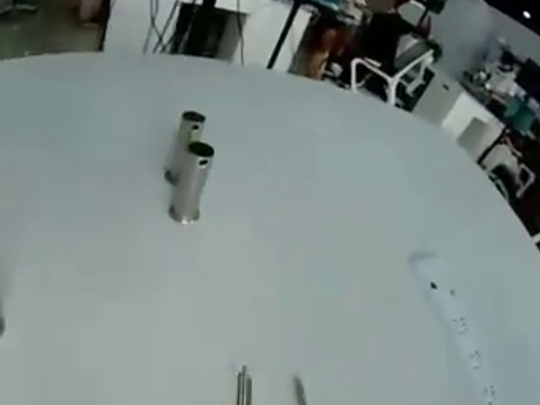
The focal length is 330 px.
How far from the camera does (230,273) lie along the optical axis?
0.791 ft

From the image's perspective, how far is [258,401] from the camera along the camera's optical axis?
0.178 metres

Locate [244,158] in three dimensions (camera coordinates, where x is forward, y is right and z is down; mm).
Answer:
(359, -26, -48)

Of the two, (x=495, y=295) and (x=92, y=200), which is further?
(x=495, y=295)

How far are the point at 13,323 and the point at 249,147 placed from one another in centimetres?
29.5

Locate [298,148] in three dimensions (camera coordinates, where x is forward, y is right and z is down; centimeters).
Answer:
(41.8, 3.6, -6.8)

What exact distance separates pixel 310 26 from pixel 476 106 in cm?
203.9

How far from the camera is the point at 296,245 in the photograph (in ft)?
0.951

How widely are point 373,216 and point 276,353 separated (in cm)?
22.2

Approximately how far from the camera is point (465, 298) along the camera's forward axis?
346 mm

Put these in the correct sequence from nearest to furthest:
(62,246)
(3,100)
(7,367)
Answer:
1. (7,367)
2. (62,246)
3. (3,100)

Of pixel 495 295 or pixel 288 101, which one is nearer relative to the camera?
pixel 495 295

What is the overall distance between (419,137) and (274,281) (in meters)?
0.602

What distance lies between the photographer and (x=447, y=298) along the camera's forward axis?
1.083 feet

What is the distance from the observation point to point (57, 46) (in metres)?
2.201

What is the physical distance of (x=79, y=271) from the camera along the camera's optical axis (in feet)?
0.639

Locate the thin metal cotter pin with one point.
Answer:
(241, 394)

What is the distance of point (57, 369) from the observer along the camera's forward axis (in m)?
0.143
